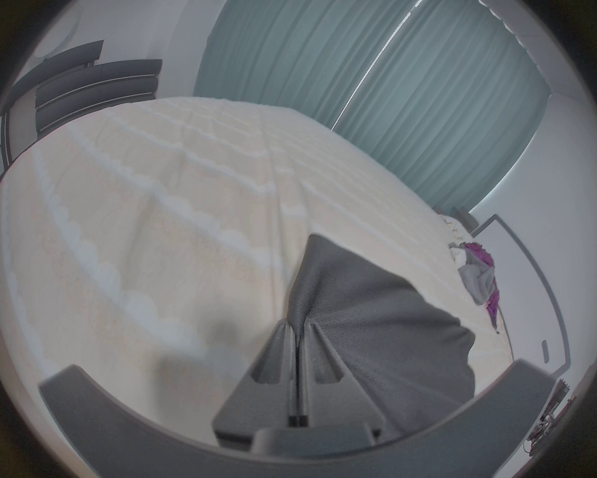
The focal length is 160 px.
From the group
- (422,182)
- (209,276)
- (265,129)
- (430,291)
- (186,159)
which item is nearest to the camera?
(209,276)

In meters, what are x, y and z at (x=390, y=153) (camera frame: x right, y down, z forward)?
(0.827, -0.771, 1.216)

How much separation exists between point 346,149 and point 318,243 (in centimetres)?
70.5

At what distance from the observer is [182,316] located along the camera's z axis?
7.1 cm

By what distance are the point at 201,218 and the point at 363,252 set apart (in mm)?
175

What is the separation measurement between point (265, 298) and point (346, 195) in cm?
24.2

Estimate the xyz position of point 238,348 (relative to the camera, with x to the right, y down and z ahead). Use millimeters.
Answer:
(-32, 59, 74)

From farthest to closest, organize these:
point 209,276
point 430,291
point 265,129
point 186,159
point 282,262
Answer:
point 265,129 > point 430,291 > point 186,159 > point 282,262 > point 209,276

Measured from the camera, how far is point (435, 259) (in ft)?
1.09

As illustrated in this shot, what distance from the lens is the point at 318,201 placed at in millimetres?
214

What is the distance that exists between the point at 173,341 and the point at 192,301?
2.4cm

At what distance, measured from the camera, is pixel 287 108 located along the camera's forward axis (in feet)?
3.16

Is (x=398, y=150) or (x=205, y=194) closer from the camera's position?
(x=205, y=194)

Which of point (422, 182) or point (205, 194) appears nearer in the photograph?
point (205, 194)

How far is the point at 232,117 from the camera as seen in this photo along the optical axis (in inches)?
12.07

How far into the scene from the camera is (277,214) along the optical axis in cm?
15.4

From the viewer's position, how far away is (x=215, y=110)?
0.30 m

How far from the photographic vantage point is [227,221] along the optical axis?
12.2 centimetres

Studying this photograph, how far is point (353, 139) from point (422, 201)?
77.3 centimetres

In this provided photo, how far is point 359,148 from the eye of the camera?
127.7 centimetres

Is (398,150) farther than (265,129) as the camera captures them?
Yes

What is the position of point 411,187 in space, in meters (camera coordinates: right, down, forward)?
(1.117, -0.510, 1.338)

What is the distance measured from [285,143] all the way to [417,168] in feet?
4.96
